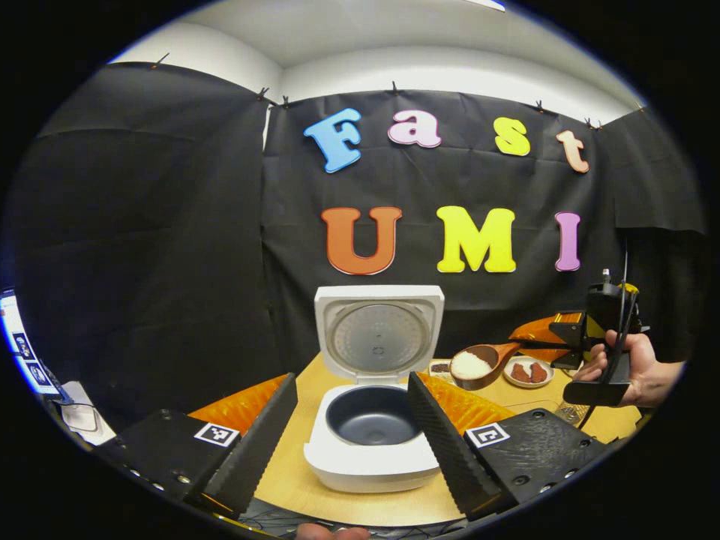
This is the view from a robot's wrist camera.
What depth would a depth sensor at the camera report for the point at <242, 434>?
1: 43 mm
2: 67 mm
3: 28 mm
2
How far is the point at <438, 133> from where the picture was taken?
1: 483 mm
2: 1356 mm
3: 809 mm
3
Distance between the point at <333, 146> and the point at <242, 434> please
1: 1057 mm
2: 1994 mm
1
